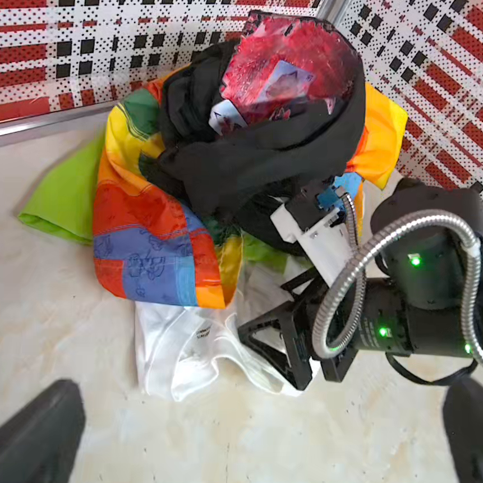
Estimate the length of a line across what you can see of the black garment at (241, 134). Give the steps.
Physical span ≈ 21.1 cm
Edge pixels: (159, 111), (345, 165)
Apparent span = √((345 − 159)² + (165 − 111)²) = 194 px
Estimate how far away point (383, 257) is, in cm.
24.9
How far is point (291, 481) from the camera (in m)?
0.35
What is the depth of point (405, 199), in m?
0.26
